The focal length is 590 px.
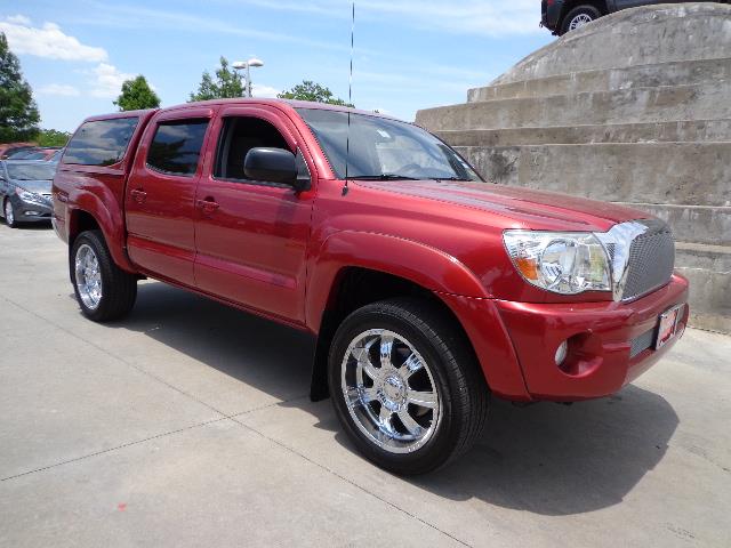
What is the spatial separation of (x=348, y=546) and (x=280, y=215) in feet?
5.92

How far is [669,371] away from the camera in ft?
15.0

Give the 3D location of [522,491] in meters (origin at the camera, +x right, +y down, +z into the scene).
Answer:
(0.75, 1.04, 2.83)

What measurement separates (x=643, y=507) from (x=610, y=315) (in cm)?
97

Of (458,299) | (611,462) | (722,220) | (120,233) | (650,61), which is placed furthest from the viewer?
(650,61)

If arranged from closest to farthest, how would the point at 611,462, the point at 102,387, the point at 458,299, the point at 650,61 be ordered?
the point at 458,299 → the point at 611,462 → the point at 102,387 → the point at 650,61

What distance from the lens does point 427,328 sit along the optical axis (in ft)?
8.73

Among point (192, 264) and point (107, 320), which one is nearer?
point (192, 264)

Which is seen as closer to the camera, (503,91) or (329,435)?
(329,435)

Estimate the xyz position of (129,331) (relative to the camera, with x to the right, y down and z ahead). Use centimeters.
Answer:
(-200, 49, 502)

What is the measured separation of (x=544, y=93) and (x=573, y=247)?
8.61 m

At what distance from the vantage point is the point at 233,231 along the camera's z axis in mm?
3672

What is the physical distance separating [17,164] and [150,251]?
11057 mm

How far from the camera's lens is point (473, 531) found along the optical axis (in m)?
2.49

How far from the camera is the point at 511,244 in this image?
2.47 m

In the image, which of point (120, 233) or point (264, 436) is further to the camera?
point (120, 233)

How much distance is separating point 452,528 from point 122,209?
11.8ft

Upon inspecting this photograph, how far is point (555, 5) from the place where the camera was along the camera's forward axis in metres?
12.3

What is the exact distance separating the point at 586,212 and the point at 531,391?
0.92 m

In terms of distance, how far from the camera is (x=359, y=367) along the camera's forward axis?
3.05 metres

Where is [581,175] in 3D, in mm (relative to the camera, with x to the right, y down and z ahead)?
(2773, -1266, 7594)

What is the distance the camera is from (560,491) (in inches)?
112

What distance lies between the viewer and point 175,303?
607 centimetres
